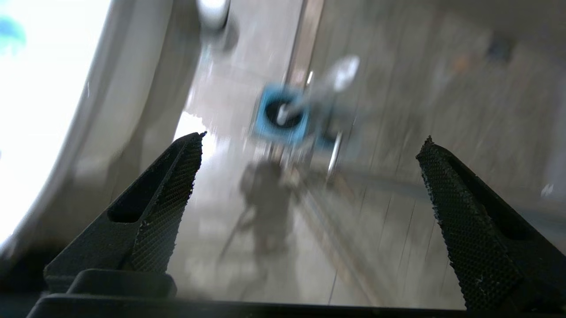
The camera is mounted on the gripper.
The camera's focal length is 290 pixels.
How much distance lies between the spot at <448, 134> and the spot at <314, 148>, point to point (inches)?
around 19.5 in
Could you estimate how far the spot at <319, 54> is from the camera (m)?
around 0.721 m
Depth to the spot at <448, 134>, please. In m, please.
around 0.828 m
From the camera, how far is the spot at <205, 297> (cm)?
around 70.0 cm
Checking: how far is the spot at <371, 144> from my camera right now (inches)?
around 30.5 in
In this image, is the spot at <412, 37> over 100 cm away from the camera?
nope
